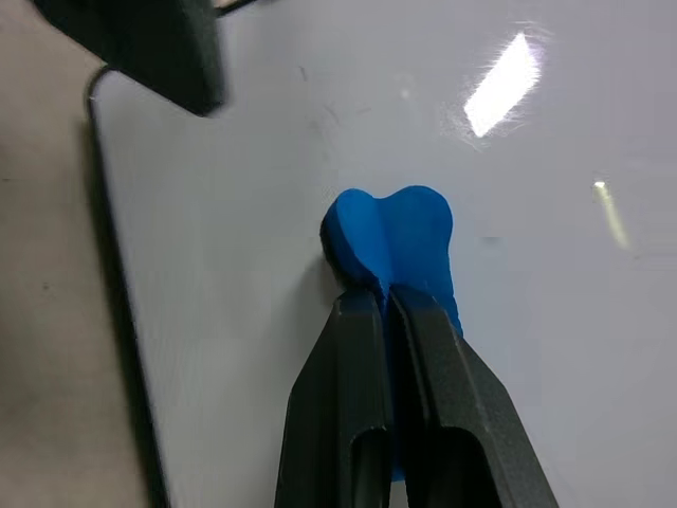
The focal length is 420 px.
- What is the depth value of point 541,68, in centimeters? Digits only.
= 13.0
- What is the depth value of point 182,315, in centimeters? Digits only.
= 12.5
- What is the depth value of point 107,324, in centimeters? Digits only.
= 13.3
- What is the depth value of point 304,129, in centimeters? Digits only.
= 13.9
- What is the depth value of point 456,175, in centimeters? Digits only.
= 12.4
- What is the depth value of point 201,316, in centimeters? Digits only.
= 12.4
